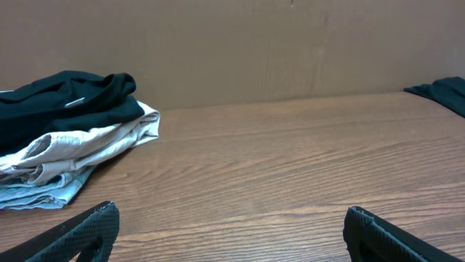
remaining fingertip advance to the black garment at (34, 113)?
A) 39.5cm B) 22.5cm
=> B)
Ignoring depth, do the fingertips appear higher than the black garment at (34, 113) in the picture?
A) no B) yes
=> A)
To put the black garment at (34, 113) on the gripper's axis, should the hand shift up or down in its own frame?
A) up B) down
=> B)
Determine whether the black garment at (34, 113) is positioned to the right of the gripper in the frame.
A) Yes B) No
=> B)
